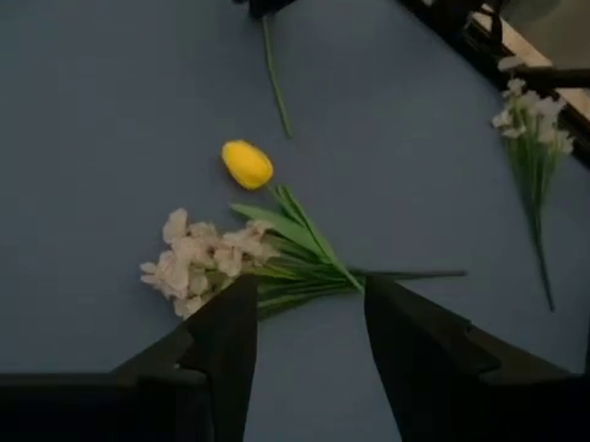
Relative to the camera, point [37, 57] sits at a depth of 326 mm.
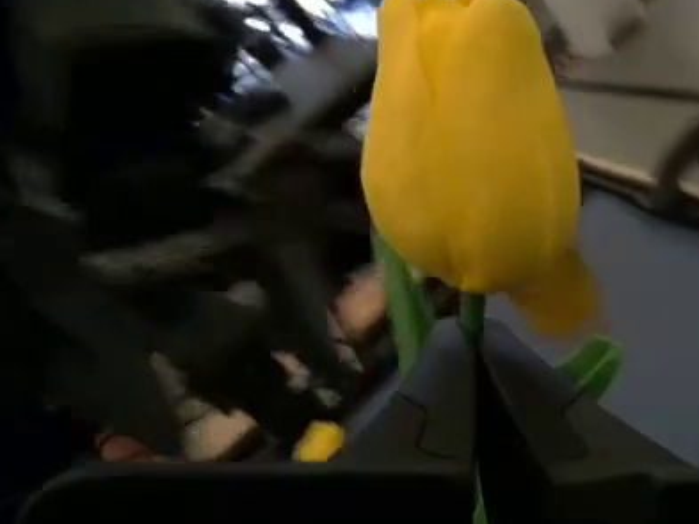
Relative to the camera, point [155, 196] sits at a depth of 206 mm.
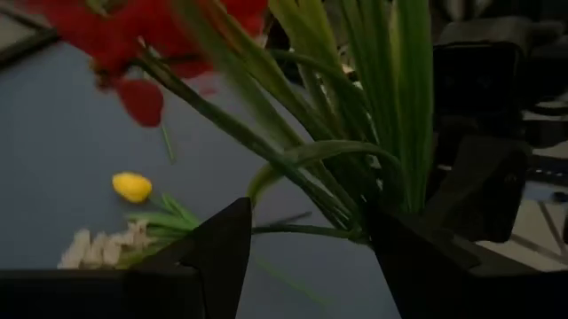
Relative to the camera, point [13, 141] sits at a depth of 388 mm.
